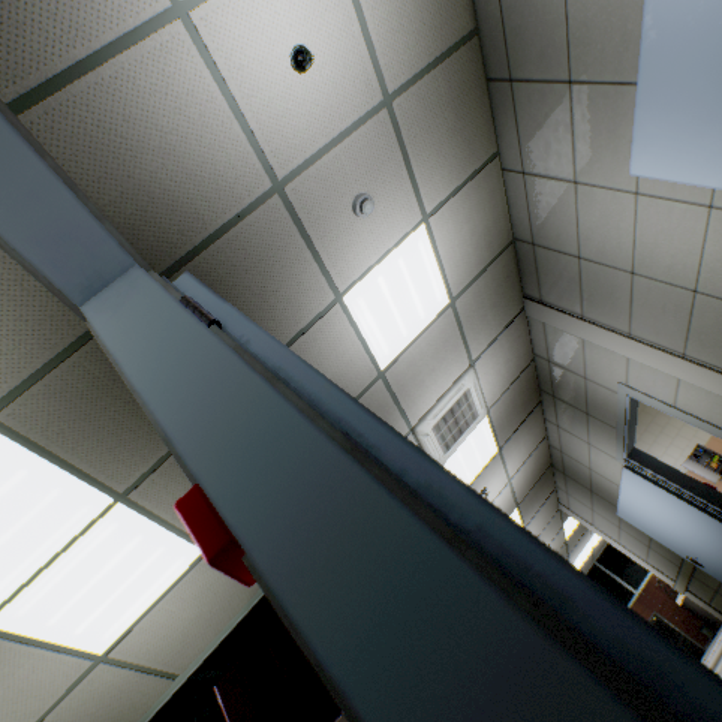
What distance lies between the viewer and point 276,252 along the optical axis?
3108 millimetres

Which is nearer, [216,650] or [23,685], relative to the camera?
[23,685]

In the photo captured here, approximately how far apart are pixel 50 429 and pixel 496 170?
389 centimetres

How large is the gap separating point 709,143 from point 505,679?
3251mm

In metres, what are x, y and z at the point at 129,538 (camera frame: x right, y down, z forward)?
(-1.58, 1.20, 3.36)

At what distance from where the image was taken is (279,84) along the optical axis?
2.64 m

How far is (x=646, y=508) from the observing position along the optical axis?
6734 millimetres

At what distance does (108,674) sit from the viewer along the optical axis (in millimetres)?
3793

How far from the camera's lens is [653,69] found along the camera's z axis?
8.57 feet

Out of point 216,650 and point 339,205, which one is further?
point 216,650

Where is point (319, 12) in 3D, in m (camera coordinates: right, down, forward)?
(-0.23, -1.99, 2.60)

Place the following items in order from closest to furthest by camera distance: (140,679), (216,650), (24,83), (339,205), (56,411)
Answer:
1. (24,83)
2. (56,411)
3. (339,205)
4. (140,679)
5. (216,650)

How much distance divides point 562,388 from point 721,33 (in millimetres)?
4594

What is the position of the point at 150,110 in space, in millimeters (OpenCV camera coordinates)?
(-1042, -1247, 2300)

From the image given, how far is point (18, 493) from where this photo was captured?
8.99 feet

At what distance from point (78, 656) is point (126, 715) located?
100cm

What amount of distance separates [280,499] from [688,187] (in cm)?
363

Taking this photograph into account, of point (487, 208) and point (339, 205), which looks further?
point (487, 208)

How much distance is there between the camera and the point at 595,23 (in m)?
2.80

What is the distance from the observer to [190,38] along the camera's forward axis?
2.28 metres

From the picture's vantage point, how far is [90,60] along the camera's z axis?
81.8 inches

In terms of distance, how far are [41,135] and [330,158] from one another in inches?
62.9

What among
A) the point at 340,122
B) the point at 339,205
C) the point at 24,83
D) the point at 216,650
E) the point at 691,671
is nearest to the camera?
the point at 691,671
